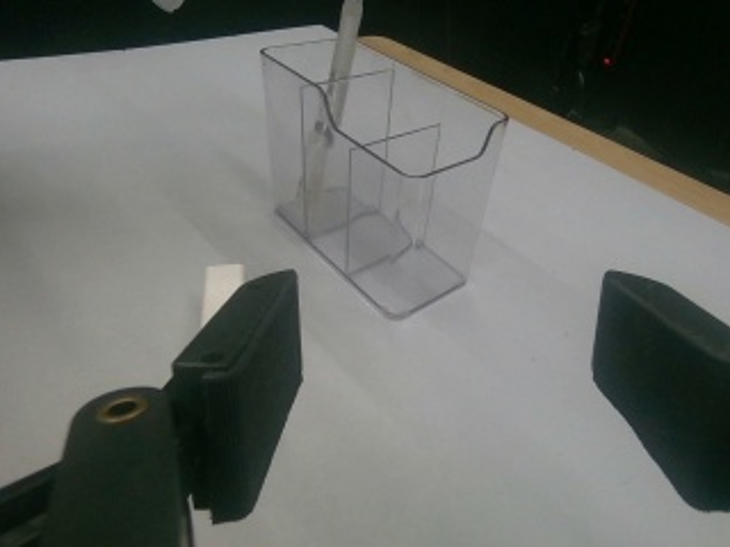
- viewer distance to the spot at [124, 324] (centimetres): 25
- viewer distance to the spot at [174, 210] (centimetres): 32
- viewer distance to the spot at [393, 103] (centimetres): 28
- viewer distance to the spot at [493, 456] (centimetres): 20
- viewer distance to the spot at [427, 470] (centimetres): 20
- viewer distance to the spot at [306, 454] (centimetres): 20
